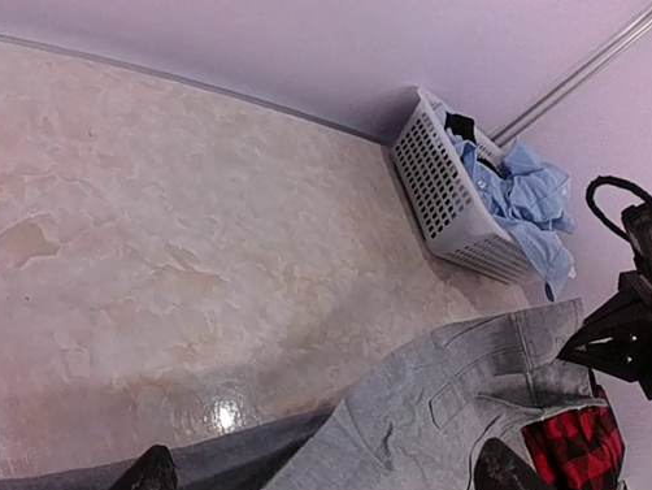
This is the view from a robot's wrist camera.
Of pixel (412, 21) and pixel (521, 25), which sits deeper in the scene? pixel (521, 25)
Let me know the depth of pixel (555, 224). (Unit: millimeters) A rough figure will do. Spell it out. seven hundred thirty-two millimetres
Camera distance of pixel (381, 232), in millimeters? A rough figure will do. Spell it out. five hundred twenty-nine millimetres
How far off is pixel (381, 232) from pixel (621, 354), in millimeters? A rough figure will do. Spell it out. three hundred one millimetres
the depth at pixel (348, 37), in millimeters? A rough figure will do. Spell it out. four hundred ninety-eight millimetres
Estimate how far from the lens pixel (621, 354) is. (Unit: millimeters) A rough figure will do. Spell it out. two hundred ninety-nine millimetres
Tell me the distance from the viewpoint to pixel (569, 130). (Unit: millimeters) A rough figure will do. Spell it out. eight hundred millimetres
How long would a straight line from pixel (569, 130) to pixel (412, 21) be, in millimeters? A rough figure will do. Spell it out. four hundred seventy-three millimetres
